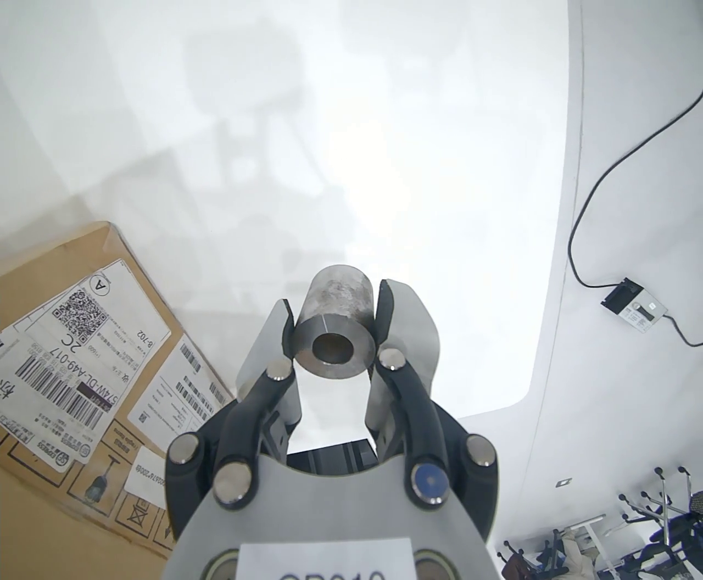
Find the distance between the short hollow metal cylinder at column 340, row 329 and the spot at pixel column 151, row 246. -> Approximately 19.8 centimetres.
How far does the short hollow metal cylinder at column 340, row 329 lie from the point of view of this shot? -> Approximately 10.6 centimetres.
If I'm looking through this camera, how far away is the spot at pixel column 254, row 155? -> About 18.4 centimetres from the camera.
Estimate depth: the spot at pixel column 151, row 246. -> 21.4 centimetres or so.
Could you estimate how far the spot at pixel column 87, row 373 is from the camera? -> The depth is 15.6 centimetres.
